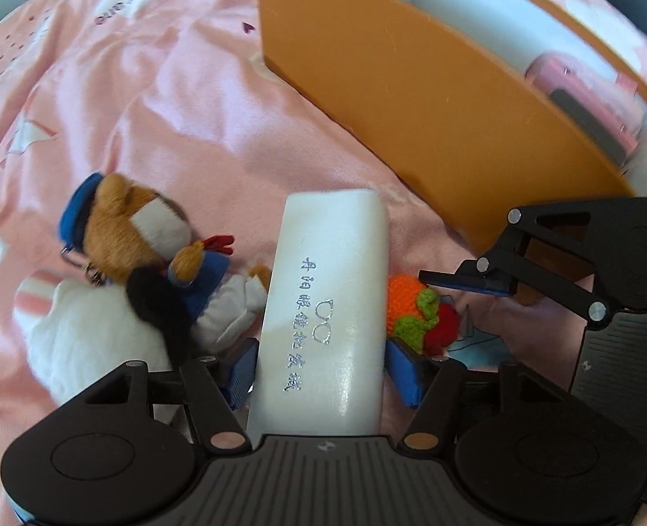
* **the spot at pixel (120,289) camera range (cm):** 12.9
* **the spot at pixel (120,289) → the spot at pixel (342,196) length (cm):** 11.6
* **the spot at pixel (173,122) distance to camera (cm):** 22.5
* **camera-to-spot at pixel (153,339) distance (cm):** 12.8
